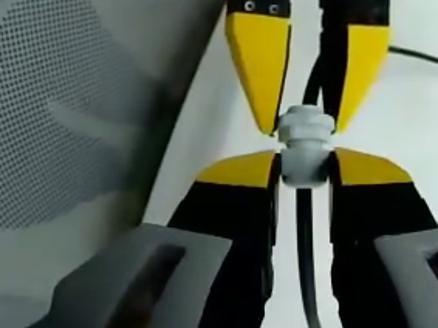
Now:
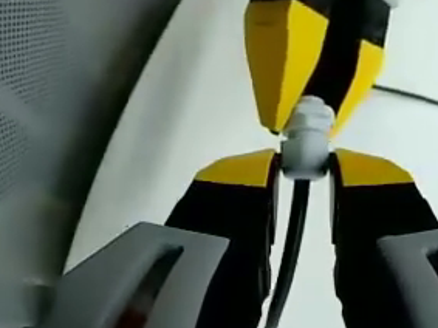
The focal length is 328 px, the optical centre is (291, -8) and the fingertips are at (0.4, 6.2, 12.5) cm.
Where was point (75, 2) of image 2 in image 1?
[118, 22]
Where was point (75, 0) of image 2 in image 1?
[117, 21]
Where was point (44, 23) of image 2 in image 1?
[88, 50]
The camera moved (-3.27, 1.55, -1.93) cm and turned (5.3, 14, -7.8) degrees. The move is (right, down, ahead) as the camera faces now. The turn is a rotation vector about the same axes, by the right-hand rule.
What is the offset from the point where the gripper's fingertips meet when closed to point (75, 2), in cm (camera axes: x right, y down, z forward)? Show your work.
Match in image 1: (118, 22)
Lens distortion: too large to triangulate
Depth ~ 22.1 cm
Right of the camera ~ -17.3 cm
Down from the camera ~ 0.7 cm
Offset = (right, down, depth) - fingertips = (-17.3, 0.7, 22.1) - (0.4, 6.2, 12.5) = (-17.7, -5.5, 9.6) cm
Would the fingertips close on that exact spot? no
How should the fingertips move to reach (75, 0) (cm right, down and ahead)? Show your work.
Match in image 1: (117, 21)
Lens distortion: too large to triangulate
Depth ~ 22.1 cm
Right of the camera ~ -17.3 cm
Down from the camera ~ 0.6 cm
Offset = (right, down, depth) - fingertips = (-17.3, 0.6, 22.1) - (0.4, 6.2, 12.5) = (-17.7, -5.6, 9.6) cm
Would the fingertips close on that exact spot? no
